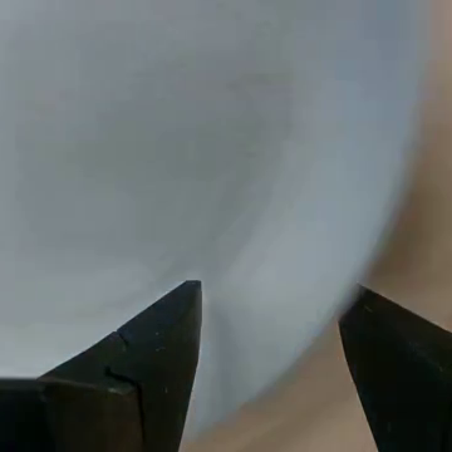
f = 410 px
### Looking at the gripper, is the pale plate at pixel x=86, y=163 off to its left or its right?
Left

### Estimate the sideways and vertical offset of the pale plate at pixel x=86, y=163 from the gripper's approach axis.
5.3cm left / 3.4cm up

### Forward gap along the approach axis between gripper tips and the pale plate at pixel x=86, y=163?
About 1.6cm

